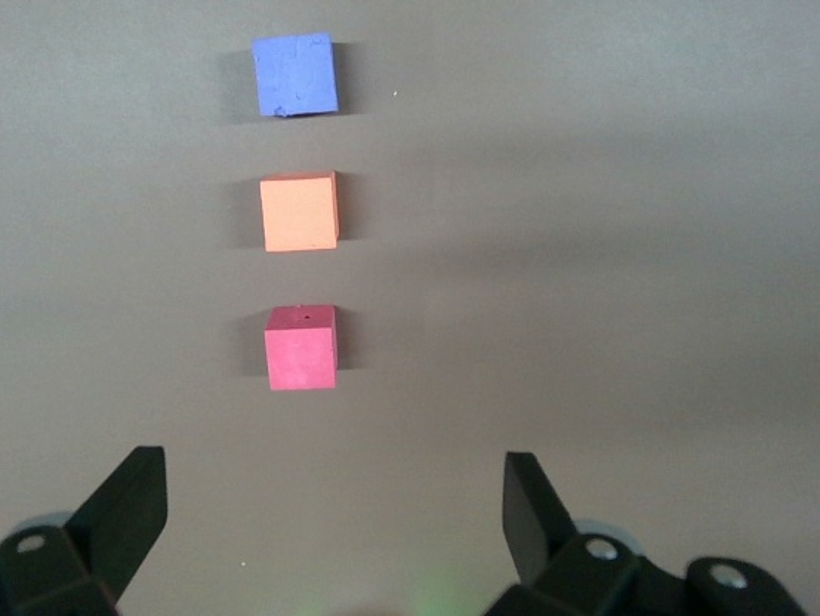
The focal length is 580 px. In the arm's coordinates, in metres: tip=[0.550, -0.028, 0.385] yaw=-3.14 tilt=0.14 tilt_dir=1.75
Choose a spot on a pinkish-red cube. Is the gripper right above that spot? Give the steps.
Pinkish-red cube: at (302, 330)
Where the gripper would land: (350, 238)
Gap right in the picture ≈ -0.043 m
Gap up in the picture ≈ -0.072 m
Picture right, in the arm's axes = (cos(yaw), sin(yaw)) = (cos(-3.14), sin(-3.14)) = (-1.000, -0.002)
Picture up, in the arm's axes = (-sin(yaw), cos(yaw)) = (0.002, -1.000)
Move = gap right × picture right + gap up × picture up = -0.043 × (-1.000, -0.002) + (-0.072) × (0.002, -1.000) = (0.043, 0.072) m
Goal = tip + move = (0.550, -0.028) + (0.043, 0.072) = (0.593, 0.044) m
Distance to move = √(0.043² + 0.072²) = 0.084 m
Lined up (within 0.02 m)? 0.084 ≥ 0.02, so no
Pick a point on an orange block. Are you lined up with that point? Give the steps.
Orange block: at (299, 202)
Where the gripper would land: (350, 238)
Gap right in the picture ≈ -0.040 m
Gap up in the picture ≈ 0.043 m
Picture right, in the arm's axes = (cos(yaw), sin(yaw)) = (cos(-3.14), sin(-3.14)) = (-1.000, -0.002)
Picture up, in the arm's axes = (-sin(yaw), cos(yaw)) = (0.002, -1.000)
Move = gap right × picture right + gap up × picture up = -0.040 × (-1.000, -0.002) + 0.043 × (0.002, -1.000) = (0.040, -0.043) m
Goal = tip + move = (0.550, -0.028) + (0.040, -0.043) = (0.590, -0.071) m
Distance to move = √(0.040² + (-0.043)²) = 0.059 m
Lined up (within 0.02 m)? 0.059 ≥ 0.02, so no
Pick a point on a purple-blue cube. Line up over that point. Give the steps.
Purple-blue cube: at (293, 64)
Where the gripper would land: (350, 238)
Gap right in the picture ≈ -0.039 m
Gap up in the picture ≈ 0.151 m
Picture right, in the arm's axes = (cos(yaw), sin(yaw)) = (cos(-3.14), sin(-3.14)) = (-1.000, -0.002)
Picture up, in the arm's axes = (-sin(yaw), cos(yaw)) = (0.002, -1.000)
Move = gap right × picture right + gap up × picture up = -0.039 × (-1.000, -0.002) + 0.151 × (0.002, -1.000) = (0.039, -0.151) m
Goal = tip + move = (0.550, -0.028) + (0.039, -0.151) = (0.589, -0.179) m
Distance to move = √(0.039² + (-0.151)²) = 0.156 m
Already lined up (within 0.02 m)? 0.156 ≥ 0.02, so no
